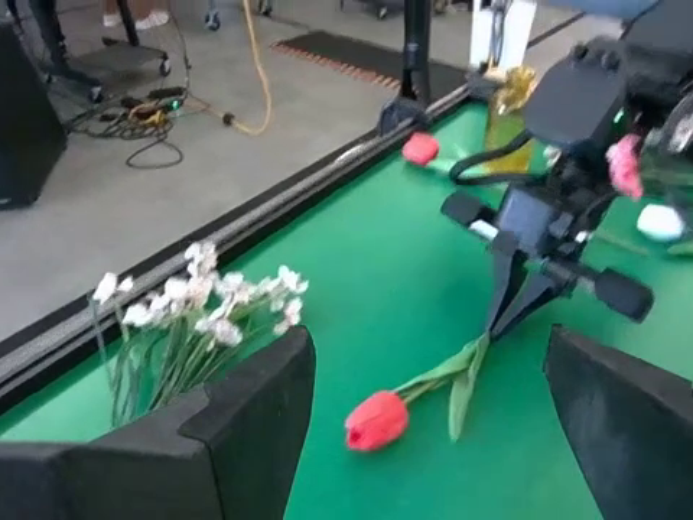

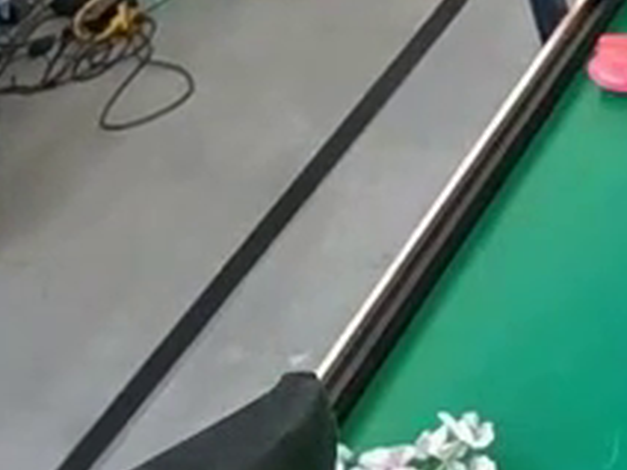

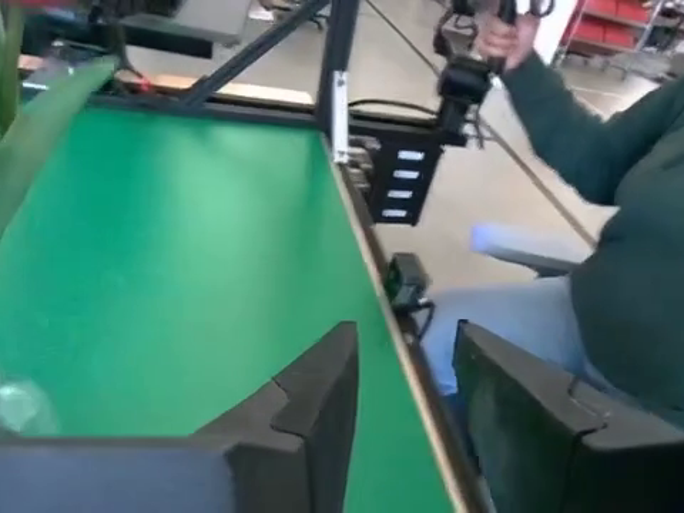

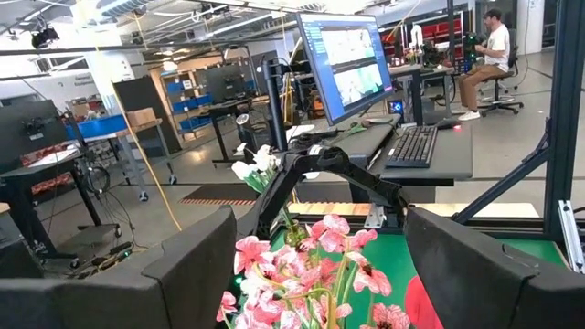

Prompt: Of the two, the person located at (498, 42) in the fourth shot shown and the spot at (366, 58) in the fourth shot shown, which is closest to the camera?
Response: the spot at (366, 58) in the fourth shot shown

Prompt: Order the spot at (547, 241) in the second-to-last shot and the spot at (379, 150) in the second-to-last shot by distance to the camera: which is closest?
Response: the spot at (379, 150) in the second-to-last shot

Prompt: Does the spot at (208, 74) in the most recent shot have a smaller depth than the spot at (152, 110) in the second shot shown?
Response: no

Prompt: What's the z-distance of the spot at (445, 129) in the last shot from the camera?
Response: 1387 millimeters

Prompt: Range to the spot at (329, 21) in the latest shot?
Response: 1172 millimeters

